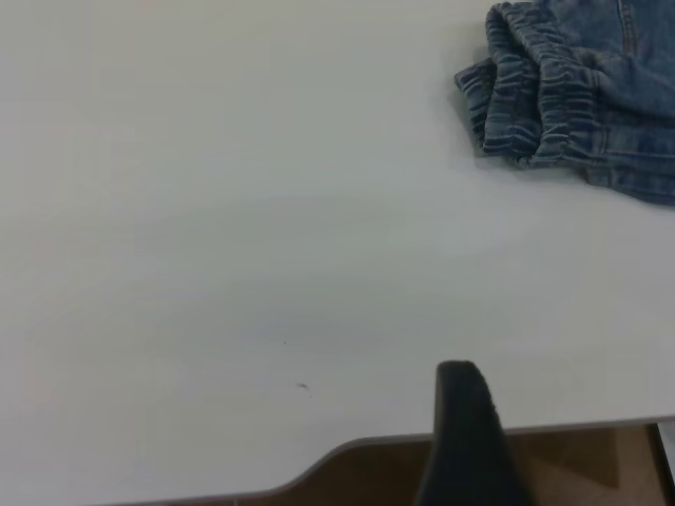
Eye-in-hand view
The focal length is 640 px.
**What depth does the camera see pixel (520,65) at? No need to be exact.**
It's 467mm away.

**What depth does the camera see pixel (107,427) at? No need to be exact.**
It's 385mm away.

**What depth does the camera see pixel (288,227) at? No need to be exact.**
It's 465mm away.

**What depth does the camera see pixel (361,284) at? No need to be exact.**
It's 445mm away.

